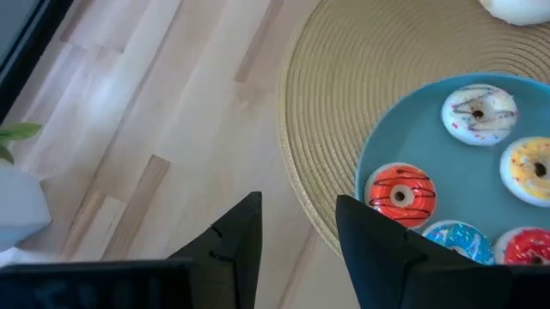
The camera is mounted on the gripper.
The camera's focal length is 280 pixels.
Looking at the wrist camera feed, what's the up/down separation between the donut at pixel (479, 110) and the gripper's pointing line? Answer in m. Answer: up 0.018 metres
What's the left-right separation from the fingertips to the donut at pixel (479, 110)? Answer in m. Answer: right 0.141 metres
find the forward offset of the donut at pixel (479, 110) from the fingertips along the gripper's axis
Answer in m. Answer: approx. 0.110 metres
